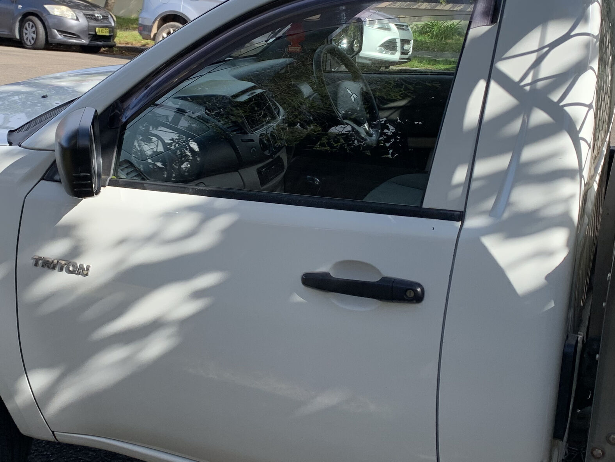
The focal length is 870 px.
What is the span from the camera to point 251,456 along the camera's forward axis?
7.69 ft

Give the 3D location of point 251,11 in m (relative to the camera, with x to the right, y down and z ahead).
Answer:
(-0.15, -0.58, 2.25)

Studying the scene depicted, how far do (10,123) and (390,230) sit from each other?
1.54m

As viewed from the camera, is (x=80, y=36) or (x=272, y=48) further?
(x=80, y=36)

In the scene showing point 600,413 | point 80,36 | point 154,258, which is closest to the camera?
point 600,413

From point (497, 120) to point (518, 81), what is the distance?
0.10 metres

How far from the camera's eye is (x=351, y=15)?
228cm

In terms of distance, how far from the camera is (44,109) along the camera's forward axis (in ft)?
10.4

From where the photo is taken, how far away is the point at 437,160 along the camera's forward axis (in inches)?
82.6

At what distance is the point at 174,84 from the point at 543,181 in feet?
3.30

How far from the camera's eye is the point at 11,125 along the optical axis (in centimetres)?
290

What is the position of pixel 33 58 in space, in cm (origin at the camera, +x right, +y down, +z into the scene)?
(-461, -290, 1422)

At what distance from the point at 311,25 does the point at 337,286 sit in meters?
0.71

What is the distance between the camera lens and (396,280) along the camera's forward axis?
80.5 inches

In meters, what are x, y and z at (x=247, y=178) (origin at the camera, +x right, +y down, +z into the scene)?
(-0.17, -0.15, 2.49)

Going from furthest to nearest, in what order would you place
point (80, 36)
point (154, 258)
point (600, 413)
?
point (80, 36)
point (154, 258)
point (600, 413)

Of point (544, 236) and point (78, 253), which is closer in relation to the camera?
point (544, 236)

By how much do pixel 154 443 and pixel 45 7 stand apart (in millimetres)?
14650

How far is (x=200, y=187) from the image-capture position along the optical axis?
2335 millimetres

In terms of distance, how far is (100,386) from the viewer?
2.46 metres

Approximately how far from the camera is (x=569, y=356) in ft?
6.50

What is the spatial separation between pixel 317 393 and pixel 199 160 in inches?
29.8

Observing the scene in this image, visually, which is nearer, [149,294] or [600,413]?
[600,413]
